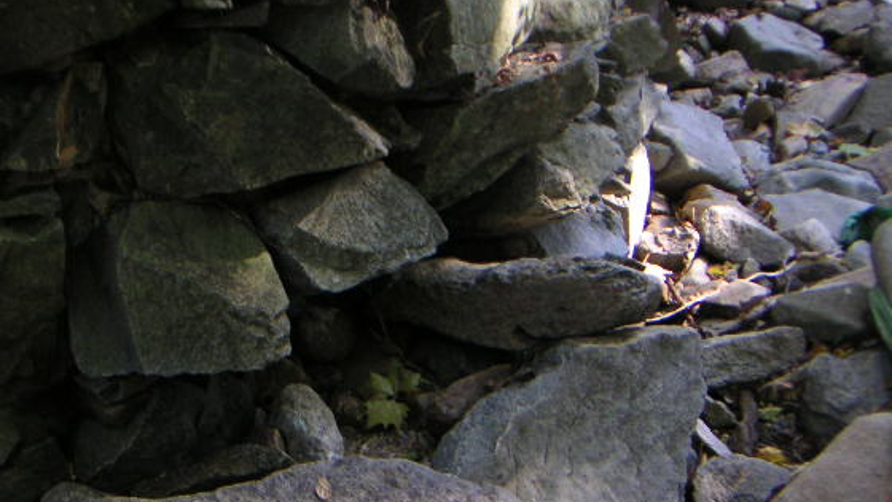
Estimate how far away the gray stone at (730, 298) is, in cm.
285.0
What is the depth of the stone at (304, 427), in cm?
220.0
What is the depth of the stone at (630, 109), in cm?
380.0
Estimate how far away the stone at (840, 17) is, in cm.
450.0
